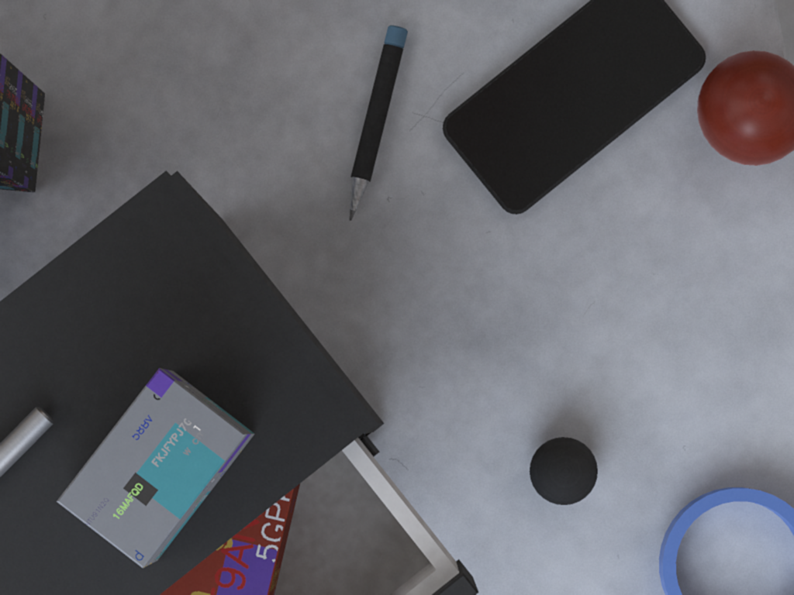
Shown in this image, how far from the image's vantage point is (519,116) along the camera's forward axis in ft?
5.09

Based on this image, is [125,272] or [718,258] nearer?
[125,272]

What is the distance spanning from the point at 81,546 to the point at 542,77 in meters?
0.46

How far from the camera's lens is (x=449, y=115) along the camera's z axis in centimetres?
155.2

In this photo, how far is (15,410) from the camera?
4.126ft

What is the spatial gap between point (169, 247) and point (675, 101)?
0.42 m

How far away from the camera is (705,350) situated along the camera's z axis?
155.1 centimetres

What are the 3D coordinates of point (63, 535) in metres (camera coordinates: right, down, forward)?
(-0.160, 0.114, 1.254)

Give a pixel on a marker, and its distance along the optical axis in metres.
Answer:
(377, 113), 1.547 metres

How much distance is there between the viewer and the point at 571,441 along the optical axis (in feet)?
4.99

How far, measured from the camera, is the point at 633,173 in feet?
5.11

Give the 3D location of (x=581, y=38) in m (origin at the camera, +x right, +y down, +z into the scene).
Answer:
(0.109, -0.154, 1.553)

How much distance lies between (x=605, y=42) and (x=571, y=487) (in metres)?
0.27

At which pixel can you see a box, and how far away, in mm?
(155, 467), 1187 mm

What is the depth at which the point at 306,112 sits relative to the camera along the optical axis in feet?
5.12

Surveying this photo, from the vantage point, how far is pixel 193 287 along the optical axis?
1260 millimetres

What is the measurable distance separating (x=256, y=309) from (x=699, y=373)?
1.259 ft

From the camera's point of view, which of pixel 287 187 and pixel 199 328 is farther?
pixel 287 187

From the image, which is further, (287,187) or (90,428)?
(287,187)
